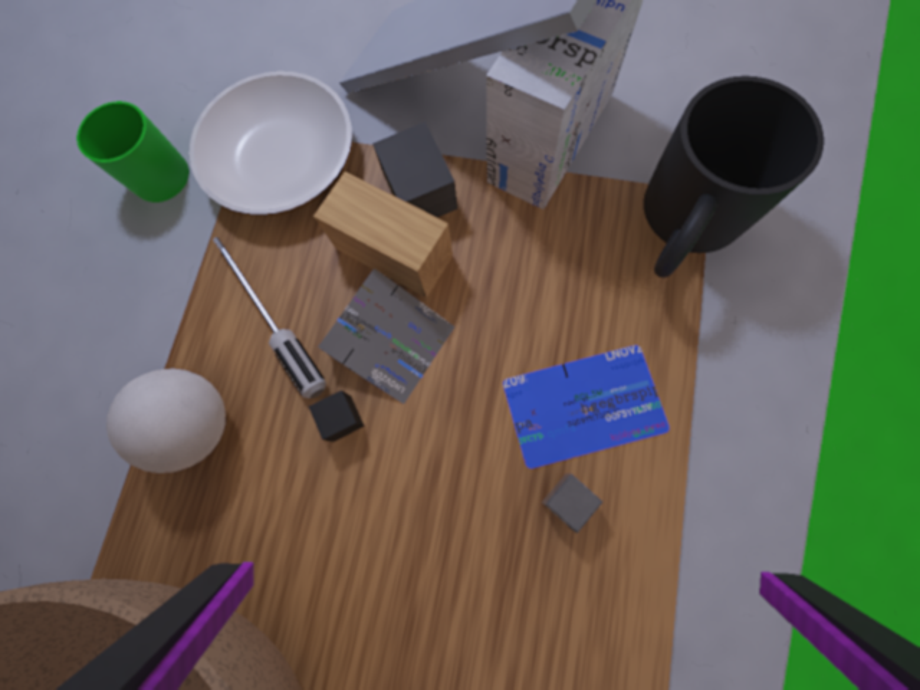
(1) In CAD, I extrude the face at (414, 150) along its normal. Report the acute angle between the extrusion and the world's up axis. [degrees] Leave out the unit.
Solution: 0
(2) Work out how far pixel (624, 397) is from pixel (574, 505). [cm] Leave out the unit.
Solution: 7
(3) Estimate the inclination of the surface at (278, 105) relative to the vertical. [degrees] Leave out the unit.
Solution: 55
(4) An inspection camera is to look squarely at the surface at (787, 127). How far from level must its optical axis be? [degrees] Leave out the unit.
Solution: 1
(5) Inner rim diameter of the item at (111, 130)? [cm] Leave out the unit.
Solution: 4
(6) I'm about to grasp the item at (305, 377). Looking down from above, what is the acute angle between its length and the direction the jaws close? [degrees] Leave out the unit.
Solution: 53
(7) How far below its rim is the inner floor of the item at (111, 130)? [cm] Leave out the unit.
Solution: 4
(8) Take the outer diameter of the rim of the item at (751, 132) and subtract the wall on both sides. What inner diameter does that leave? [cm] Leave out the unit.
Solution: 6
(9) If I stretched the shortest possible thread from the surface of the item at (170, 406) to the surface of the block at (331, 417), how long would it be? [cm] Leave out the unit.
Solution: 5
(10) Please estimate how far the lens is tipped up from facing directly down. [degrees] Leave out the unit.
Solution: 15
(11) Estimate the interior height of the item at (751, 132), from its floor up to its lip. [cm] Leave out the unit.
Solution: 7
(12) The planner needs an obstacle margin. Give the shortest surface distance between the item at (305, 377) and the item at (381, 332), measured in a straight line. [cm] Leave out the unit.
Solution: 1
